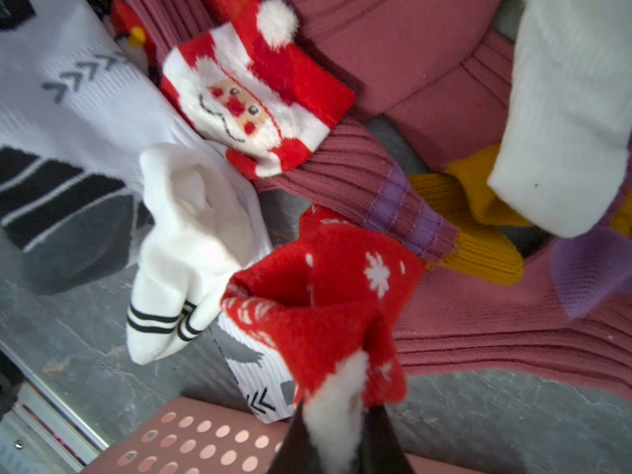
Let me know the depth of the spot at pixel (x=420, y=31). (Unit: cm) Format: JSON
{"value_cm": 11.8}
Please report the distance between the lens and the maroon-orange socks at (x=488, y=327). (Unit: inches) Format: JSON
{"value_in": 5.9}
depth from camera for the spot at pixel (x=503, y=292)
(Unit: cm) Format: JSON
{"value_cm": 14.4}
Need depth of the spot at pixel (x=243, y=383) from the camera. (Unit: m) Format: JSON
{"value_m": 0.199}
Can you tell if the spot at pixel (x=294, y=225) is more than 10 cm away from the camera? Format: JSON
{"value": true}
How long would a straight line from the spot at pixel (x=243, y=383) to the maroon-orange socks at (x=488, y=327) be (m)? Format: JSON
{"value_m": 0.168}
